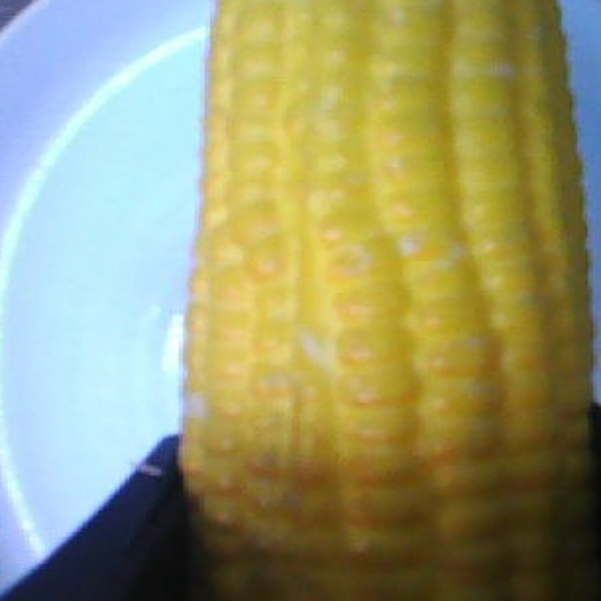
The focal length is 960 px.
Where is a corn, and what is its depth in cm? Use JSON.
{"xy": [387, 456], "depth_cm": 8.9}
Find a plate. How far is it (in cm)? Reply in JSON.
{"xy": [34, 270], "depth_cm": 20.7}
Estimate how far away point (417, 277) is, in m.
0.091
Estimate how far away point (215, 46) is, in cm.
10.8
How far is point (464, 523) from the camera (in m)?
0.089
